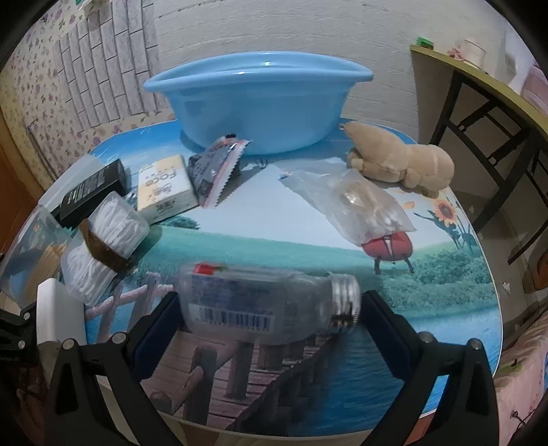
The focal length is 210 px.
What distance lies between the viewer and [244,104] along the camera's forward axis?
13.5 cm

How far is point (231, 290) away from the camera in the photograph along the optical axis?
3.49 inches

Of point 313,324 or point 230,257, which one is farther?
point 230,257

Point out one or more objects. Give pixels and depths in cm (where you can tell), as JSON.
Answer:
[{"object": "plush toy", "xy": [401, 161], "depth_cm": 14.8}, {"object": "clear bottle", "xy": [271, 305]}]

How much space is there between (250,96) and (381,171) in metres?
0.12

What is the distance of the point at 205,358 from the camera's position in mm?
93

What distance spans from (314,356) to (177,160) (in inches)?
7.17

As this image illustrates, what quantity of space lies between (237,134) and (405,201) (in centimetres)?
16.2

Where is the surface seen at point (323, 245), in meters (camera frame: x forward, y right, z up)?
(0.137, 0.034, -0.010)

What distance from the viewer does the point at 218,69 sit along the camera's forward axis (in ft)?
0.82

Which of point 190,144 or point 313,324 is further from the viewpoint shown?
point 190,144

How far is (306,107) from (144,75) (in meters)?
0.81

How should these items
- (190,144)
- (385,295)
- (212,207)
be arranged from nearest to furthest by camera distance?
(385,295) → (212,207) → (190,144)

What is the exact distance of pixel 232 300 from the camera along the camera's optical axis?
88mm

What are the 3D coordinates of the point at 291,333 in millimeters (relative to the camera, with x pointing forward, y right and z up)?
(92, 9, -49)

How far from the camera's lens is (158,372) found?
0.280 feet

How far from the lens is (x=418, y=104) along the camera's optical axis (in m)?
0.56

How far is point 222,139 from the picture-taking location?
161 mm
